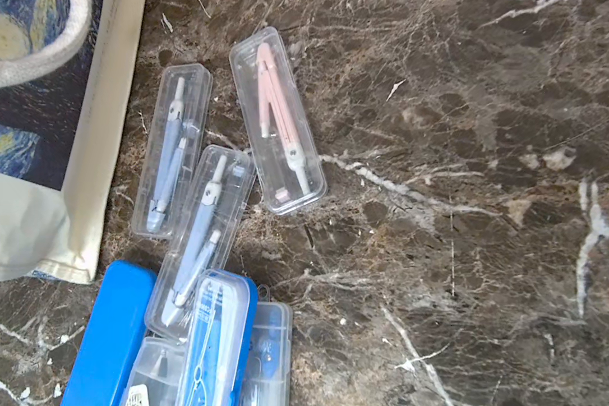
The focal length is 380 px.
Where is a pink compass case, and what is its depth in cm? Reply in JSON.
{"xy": [278, 123], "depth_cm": 27.8}
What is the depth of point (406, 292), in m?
0.235
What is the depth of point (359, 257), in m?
0.251
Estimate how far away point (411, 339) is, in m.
0.229
